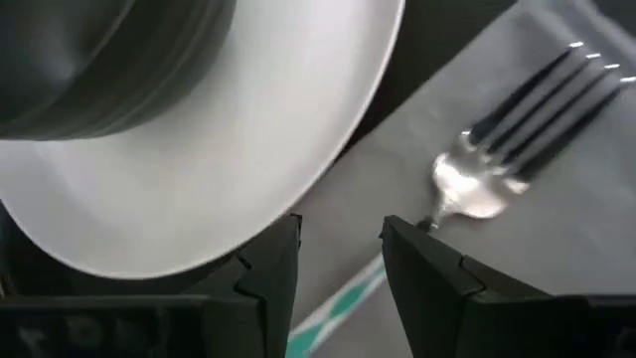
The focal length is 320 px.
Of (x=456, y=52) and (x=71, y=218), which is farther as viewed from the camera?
(x=71, y=218)

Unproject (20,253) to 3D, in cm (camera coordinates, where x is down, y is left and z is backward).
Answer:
(4.9, 19.3, -20.9)

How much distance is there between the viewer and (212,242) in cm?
14.7

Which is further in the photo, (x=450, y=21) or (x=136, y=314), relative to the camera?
(x=450, y=21)

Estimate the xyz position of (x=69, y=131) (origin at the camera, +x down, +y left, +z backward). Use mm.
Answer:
(-17, 89, -116)

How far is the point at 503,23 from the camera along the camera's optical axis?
0.421 feet

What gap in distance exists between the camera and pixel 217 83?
0.554ft

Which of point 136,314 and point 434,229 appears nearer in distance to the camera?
point 136,314

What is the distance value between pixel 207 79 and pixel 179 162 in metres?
0.05

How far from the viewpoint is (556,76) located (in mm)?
118

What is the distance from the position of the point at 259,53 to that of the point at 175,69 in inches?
2.18

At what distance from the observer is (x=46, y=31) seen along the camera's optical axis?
16.0 cm

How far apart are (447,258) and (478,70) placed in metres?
0.09

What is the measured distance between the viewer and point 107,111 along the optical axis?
0.368ft

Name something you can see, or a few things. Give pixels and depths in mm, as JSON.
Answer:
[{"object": "teal handle", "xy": [343, 292], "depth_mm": 133}, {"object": "fork", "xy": [516, 139], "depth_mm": 119}]

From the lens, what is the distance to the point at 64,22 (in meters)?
0.16

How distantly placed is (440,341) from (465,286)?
1.6 centimetres

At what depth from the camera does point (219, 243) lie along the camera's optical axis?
5.67 inches
